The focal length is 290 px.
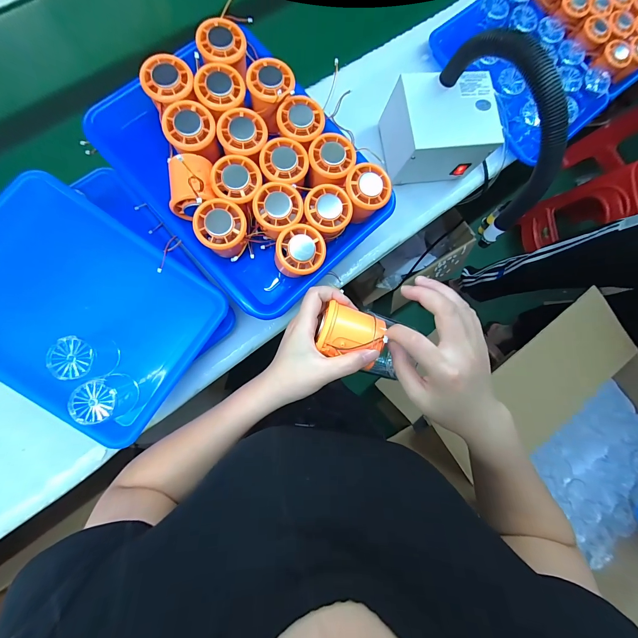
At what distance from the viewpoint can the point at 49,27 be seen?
1.923 feet

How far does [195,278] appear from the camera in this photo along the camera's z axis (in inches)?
16.91

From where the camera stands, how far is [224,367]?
49.7cm

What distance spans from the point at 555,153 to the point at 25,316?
0.76 metres

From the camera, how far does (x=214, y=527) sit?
17.4 centimetres

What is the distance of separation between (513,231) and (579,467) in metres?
1.01

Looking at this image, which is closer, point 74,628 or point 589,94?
point 74,628

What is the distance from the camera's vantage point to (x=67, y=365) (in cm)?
36.0

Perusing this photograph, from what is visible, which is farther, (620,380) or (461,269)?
(461,269)

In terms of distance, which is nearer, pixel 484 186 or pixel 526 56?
pixel 526 56

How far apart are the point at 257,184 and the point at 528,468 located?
1.340ft

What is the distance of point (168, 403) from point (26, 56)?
2.533 feet

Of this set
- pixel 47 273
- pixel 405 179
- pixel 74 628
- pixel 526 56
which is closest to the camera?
pixel 74 628

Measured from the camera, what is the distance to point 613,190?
39.12 inches

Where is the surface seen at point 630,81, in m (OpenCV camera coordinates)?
(0.642, -0.490, 0.599)

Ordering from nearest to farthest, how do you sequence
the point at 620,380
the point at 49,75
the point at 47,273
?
1. the point at 47,273
2. the point at 49,75
3. the point at 620,380

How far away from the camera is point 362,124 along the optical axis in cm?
56.3

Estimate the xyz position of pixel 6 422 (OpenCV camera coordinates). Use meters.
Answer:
(-0.532, 0.176, 0.495)

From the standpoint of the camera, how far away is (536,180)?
0.41 m

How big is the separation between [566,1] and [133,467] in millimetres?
1052

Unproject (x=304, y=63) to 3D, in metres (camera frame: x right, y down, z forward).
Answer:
(-0.035, -0.594, 0.676)

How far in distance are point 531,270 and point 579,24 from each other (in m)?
0.65

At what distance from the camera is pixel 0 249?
0.40 metres
